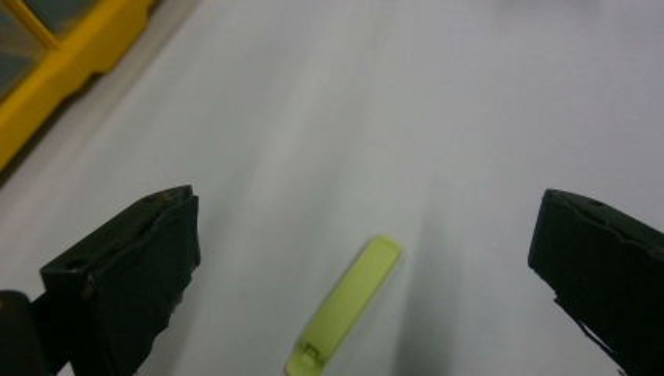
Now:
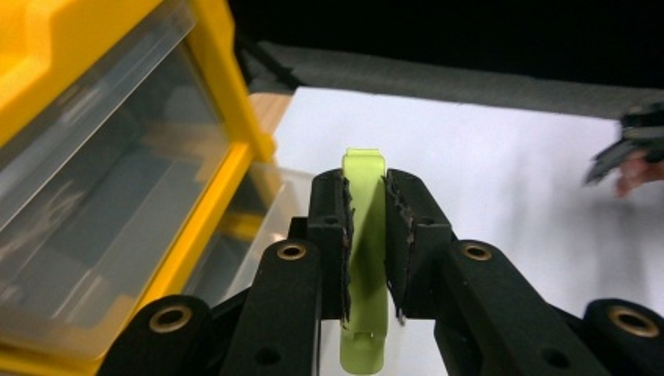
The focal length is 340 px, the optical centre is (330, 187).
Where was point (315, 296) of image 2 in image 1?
on the gripper
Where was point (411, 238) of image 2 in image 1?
on the gripper
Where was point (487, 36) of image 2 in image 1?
out of view
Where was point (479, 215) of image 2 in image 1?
out of view
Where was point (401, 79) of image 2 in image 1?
out of view
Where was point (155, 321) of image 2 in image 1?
on the gripper
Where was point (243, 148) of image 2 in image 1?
out of view
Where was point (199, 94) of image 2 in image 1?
out of view
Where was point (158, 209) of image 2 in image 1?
out of view
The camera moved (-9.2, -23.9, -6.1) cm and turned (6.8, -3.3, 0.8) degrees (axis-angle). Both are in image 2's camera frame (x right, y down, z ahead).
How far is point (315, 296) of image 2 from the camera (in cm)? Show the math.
Same point in image 1: it moves with the camera, so can't triangulate
Depth by eye ≈ 5.9 cm
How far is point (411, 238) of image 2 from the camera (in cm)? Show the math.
Same point in image 1: it moves with the camera, so can't triangulate
Depth by eye ≈ 7.5 cm
